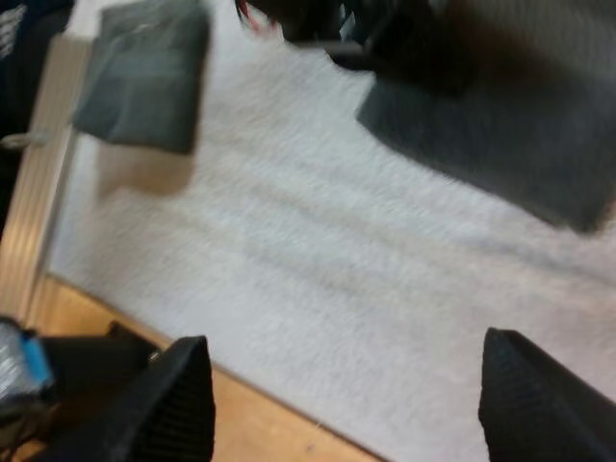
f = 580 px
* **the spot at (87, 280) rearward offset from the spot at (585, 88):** 27.6 centimeters
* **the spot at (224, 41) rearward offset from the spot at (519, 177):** 17.1 centimeters
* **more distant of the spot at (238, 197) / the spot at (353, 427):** the spot at (238, 197)
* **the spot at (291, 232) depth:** 46.0 centimeters
